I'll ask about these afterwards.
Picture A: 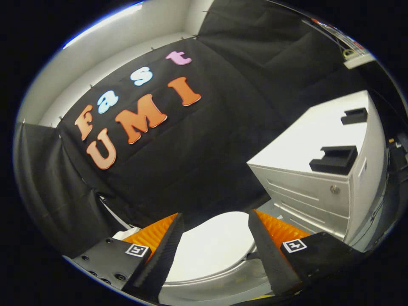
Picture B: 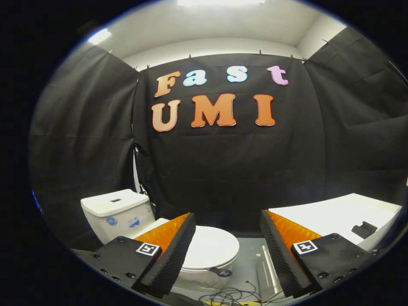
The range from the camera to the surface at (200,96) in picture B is 1.203 metres.
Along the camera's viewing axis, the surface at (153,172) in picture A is 1.097 metres out.
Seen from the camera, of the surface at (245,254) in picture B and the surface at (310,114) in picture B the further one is the surface at (310,114) in picture B.
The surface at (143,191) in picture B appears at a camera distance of 1.443 metres.
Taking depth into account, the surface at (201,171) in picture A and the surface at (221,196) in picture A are 0.322 metres apart.
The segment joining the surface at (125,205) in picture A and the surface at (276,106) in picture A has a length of 1.799 metres.
